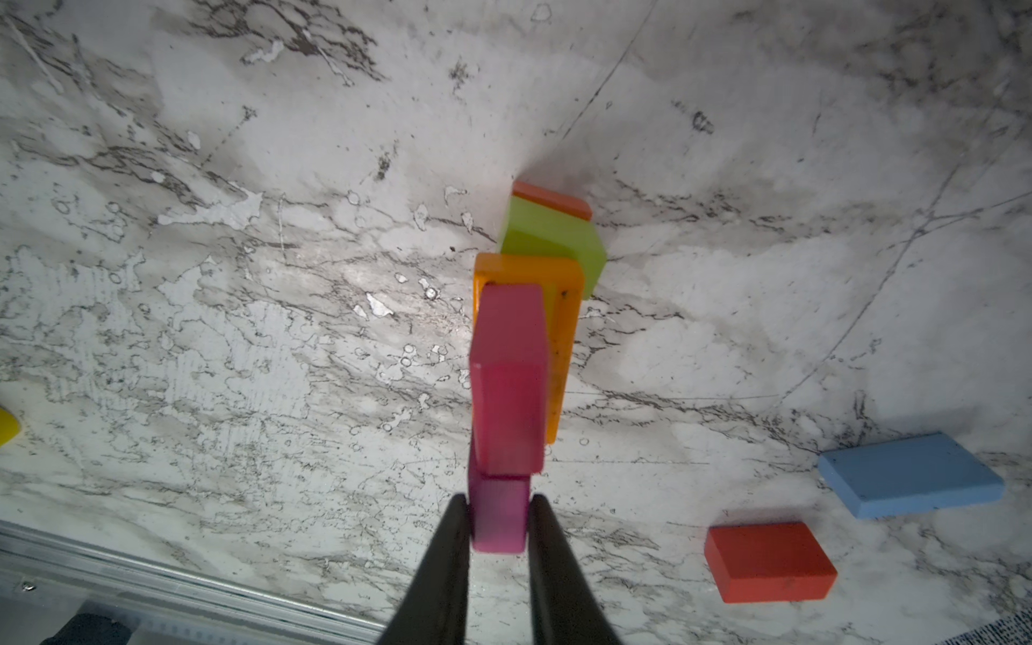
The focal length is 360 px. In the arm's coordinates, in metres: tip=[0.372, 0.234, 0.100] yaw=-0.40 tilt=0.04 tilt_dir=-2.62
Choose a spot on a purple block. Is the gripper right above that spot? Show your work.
Purple block: at (499, 522)
Where the gripper would land: (497, 516)
Error right in the picture ~ 0.001 m
Error up in the picture ~ 0.006 m
Picture right, in the arm's axes = (cos(yaw), sin(yaw)) = (cos(-0.40), sin(-0.40)) = (0.921, -0.389)
Picture up, in the arm's axes = (-sin(yaw), cos(yaw)) = (0.389, 0.921)
Move = error right * picture right + error up * picture up = 0.001 * (0.921, -0.389) + 0.006 * (0.389, 0.921) = (0.003, 0.005) m
Goal = tip + move = (0.372, 0.234) + (0.003, 0.005) = (0.375, 0.239) m
Distance to move = sqrt(0.003**2 + 0.005**2) = 0.006 m
Lined up (within 0.02 m)? 0.006 < 0.02, so yes
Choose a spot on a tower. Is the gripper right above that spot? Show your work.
Tower: at (522, 357)
Where the gripper would land: (497, 516)
Error right in the picture ~ 0.005 m
Error up in the picture ~ 0.050 m
Picture right, in the arm's axes = (cos(yaw), sin(yaw)) = (cos(-0.40), sin(-0.40)) = (0.921, -0.389)
Picture up, in the arm's axes = (-sin(yaw), cos(yaw)) = (0.389, 0.921)
Move = error right * picture right + error up * picture up = 0.005 * (0.921, -0.389) + 0.050 * (0.389, 0.921) = (0.024, 0.044) m
Goal = tip + move = (0.372, 0.234) + (0.024, 0.044) = (0.396, 0.278) m
Distance to move = sqrt(0.024**2 + 0.044**2) = 0.050 m
Lined up (within 0.02 m)? 0.050 >= 0.02, so no
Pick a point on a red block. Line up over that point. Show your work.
Red block: at (771, 560)
Where the gripper would land: (497, 516)
Error right in the picture ~ 0.164 m
Error up in the picture ~ -0.141 m
Picture right, in the arm's axes = (cos(yaw), sin(yaw)) = (cos(-0.40), sin(-0.40)) = (0.921, -0.389)
Picture up, in the arm's axes = (-sin(yaw), cos(yaw)) = (0.389, 0.921)
Move = error right * picture right + error up * picture up = 0.164 * (0.921, -0.389) + (-0.141) * (0.389, 0.921) = (0.096, -0.194) m
Goal = tip + move = (0.372, 0.234) + (0.096, -0.194) = (0.468, 0.040) m
Distance to move = sqrt(0.096**2 + (-0.194)**2) = 0.216 m
Already lined up (within 0.02 m)? 0.216 >= 0.02, so no
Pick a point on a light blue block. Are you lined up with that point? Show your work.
Light blue block: at (910, 474)
Where the gripper would land: (497, 516)
Error right in the picture ~ 0.206 m
Error up in the picture ~ -0.066 m, after correcting for the viewing angle (in raw pixels, the point is above the landing spot)
Picture right, in the arm's axes = (cos(yaw), sin(yaw)) = (cos(-0.40), sin(-0.40)) = (0.921, -0.389)
Picture up, in the arm's axes = (-sin(yaw), cos(yaw)) = (0.389, 0.921)
Move = error right * picture right + error up * picture up = 0.206 * (0.921, -0.389) + (-0.066) * (0.389, 0.921) = (0.164, -0.141) m
Goal = tip + move = (0.372, 0.234) + (0.164, -0.141) = (0.536, 0.093) m
Distance to move = sqrt(0.164**2 + (-0.141)**2) = 0.216 m
Lined up (within 0.02 m)? 0.216 >= 0.02, so no
